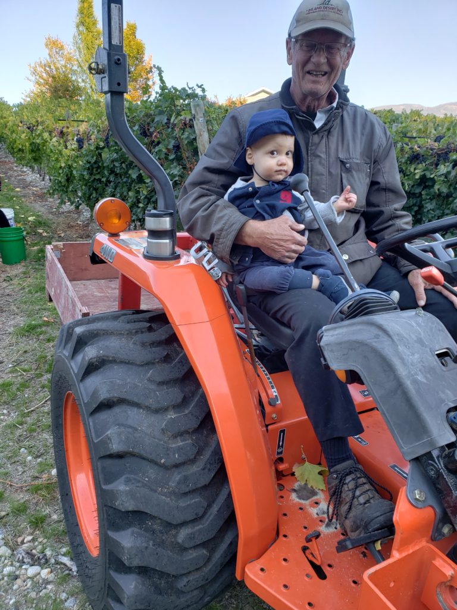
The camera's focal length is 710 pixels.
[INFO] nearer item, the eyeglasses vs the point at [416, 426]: point at [416, 426]
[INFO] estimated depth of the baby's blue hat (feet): 6
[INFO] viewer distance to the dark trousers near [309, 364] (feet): 5
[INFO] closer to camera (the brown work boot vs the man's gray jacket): brown work boot
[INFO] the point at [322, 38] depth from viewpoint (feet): 6
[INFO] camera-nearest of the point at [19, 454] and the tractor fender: tractor fender
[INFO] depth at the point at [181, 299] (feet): 5
